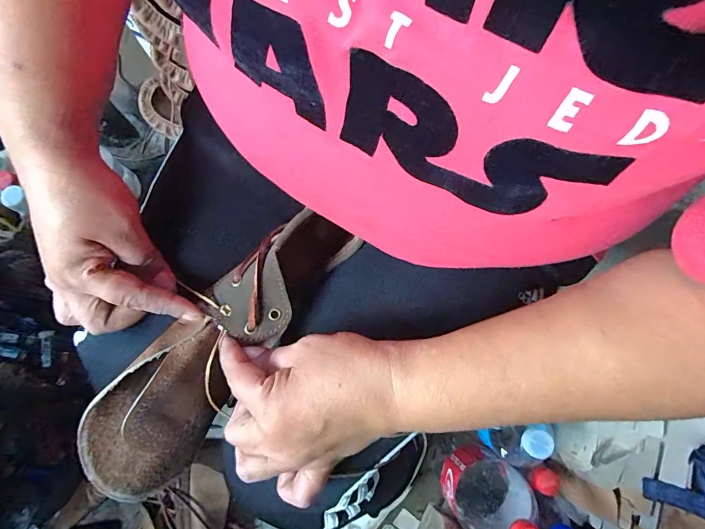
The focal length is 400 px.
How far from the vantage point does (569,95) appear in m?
0.13

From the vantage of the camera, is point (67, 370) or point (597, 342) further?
point (67, 370)

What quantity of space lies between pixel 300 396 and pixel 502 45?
0.19 m

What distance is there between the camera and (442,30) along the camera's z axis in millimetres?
131

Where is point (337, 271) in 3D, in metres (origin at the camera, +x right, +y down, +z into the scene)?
(-0.012, 0.006, 0.311)

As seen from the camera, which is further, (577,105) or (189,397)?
(189,397)

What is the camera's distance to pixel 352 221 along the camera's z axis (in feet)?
0.91

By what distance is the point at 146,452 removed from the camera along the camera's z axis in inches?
10.90

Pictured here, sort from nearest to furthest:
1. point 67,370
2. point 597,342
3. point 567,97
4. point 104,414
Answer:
point 567,97, point 597,342, point 104,414, point 67,370

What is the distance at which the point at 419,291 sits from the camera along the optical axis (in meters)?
0.28

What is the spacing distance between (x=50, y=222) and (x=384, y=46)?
0.22m

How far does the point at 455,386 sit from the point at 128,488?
0.24m

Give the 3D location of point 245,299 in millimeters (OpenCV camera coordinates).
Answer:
(-76, 25, 282)

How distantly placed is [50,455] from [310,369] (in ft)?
2.08

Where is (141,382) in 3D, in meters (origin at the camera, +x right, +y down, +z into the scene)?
(-0.147, 0.082, 0.279)

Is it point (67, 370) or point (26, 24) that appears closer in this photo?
point (26, 24)

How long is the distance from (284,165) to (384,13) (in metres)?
0.13

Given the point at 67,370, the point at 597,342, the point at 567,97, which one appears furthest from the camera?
the point at 67,370

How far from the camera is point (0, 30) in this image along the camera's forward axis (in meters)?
0.22

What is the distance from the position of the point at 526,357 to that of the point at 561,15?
151mm

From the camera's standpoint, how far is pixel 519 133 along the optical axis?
0.456 ft

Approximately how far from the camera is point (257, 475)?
242 millimetres

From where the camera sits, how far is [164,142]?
788 mm
